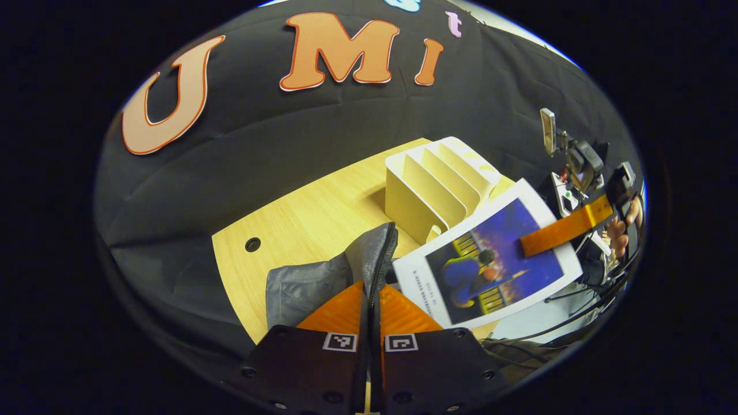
### I wonder if the surface at <262, 326> is further away from the camera than the surface at <313, 329>. (Y/N)
Y

### Give the depth of the surface at <270, 108> relative to the camera. Give it in meters.
0.343 m

### Determine whether the surface at <272, 268> or the surface at <498, 162> is closer to the camera.
The surface at <272, 268>

### The surface at <424, 104> — depth? Give it in meters.
0.688 m

